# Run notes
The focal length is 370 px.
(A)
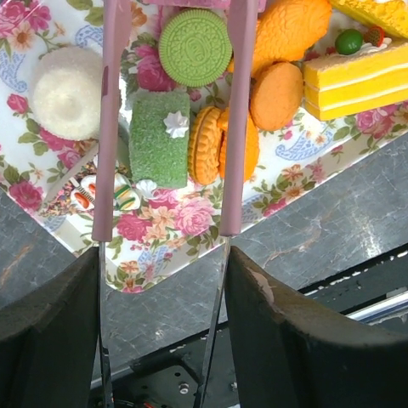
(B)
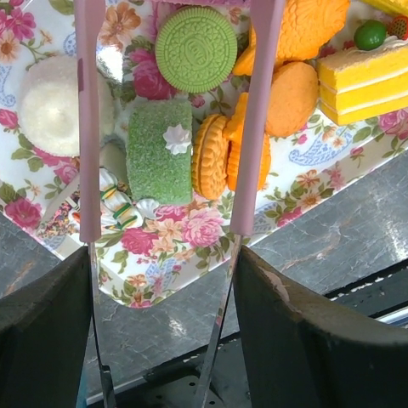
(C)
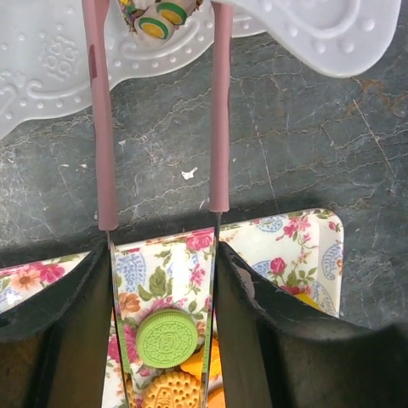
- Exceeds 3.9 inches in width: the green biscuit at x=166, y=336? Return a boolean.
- false
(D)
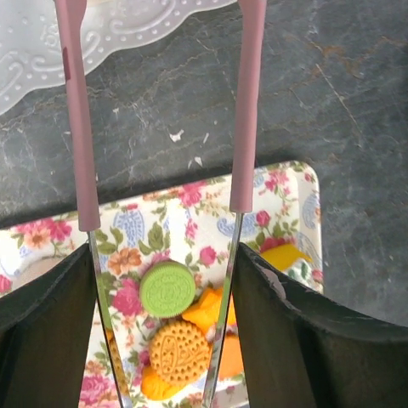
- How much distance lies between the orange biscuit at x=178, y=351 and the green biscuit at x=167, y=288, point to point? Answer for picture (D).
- 2.0 inches
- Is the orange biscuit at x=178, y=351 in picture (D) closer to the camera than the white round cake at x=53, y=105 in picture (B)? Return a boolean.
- false
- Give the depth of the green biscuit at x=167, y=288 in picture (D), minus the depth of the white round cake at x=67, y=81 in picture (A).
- 2.9 inches
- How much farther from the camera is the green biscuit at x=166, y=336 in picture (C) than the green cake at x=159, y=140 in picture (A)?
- 1.8 inches
